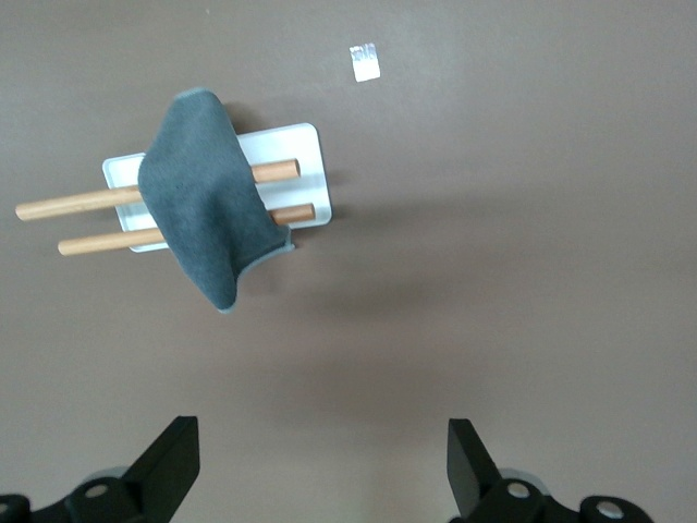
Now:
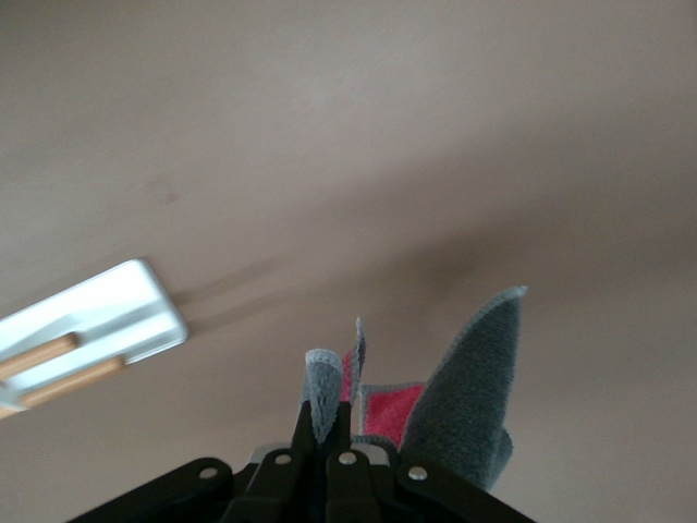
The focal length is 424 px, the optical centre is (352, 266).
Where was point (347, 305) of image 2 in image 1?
[503, 226]
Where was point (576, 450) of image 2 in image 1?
[655, 415]
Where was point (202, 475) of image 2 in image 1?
on the gripper
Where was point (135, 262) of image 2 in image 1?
[311, 126]
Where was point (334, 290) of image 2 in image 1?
[497, 208]
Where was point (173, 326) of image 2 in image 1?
[322, 205]
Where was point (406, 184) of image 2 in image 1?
[604, 122]
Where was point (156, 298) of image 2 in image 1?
[315, 170]
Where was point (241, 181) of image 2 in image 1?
[450, 74]
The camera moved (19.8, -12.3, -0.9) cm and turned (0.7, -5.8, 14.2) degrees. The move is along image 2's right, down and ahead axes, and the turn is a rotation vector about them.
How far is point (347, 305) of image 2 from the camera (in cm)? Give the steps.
Same point in image 1: (503, 226)
Lens distortion: small
Corrected for the turn = (503, 226) rotated by (-0.7, 5.8, -14.2) degrees = (538, 187)
Shift in x = 538 - 347 = 191 px
Pixels from centre = 538 - 352 = 186 px
Depth = (focal length · move right - pixels from centre · move ahead) / shift = (424 · 19.8 - 186 · (-0.9)) / 191 = (8395.2 - (-167.4)) / 191 = 8562.6 / 191 = 44.8 cm
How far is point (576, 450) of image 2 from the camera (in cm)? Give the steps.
Same point in image 1: (655, 415)
Lens distortion: small
Corrected for the turn = (655, 415) rotated by (-0.7, 5.8, -14.2) degrees = (758, 342)
Shift in x = 758 - 576 = 182 px
Pixels from centre = 758 - 352 = 406 px
Depth = (focal length · move right - pixels from centre · move ahead) / shift = (424 · 19.8 - 406 · (-0.9)) / 182 = (8395.2 - (-365.4)) / 182 = 8760.6 / 182 = 48.1 cm
